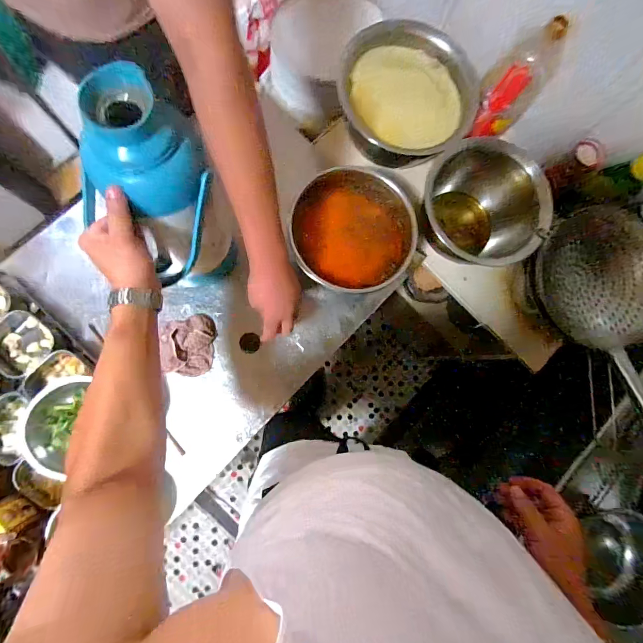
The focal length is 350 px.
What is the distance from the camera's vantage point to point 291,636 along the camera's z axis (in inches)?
6.93

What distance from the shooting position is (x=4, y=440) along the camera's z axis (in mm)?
651

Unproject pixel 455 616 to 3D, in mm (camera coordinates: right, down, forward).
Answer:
(87, 191, 227)

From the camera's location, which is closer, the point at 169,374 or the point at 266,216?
the point at 266,216

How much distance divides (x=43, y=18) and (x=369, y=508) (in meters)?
0.887

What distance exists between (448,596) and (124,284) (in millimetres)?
458

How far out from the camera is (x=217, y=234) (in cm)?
69.0

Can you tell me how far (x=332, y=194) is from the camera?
27.65 inches

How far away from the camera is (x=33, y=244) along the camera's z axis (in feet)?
2.345

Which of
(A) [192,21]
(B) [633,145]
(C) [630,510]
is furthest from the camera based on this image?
(C) [630,510]

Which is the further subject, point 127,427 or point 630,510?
point 630,510

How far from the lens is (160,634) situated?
20.4cm

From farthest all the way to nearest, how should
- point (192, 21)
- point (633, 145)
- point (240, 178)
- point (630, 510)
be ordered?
point (630, 510) → point (633, 145) → point (240, 178) → point (192, 21)

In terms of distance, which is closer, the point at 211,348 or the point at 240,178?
the point at 240,178

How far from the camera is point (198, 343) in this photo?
711 millimetres

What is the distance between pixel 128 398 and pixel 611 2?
1033 mm

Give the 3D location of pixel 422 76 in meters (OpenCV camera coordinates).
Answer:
(0.226, -0.545, 0.782)

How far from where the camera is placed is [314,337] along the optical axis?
0.766 meters

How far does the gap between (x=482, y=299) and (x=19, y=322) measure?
1014mm

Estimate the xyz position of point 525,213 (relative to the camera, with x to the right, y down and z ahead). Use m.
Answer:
(0.443, -0.234, 0.763)

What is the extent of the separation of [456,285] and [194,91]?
68.6 centimetres

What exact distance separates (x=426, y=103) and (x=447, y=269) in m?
0.380

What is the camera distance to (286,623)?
0.183 metres
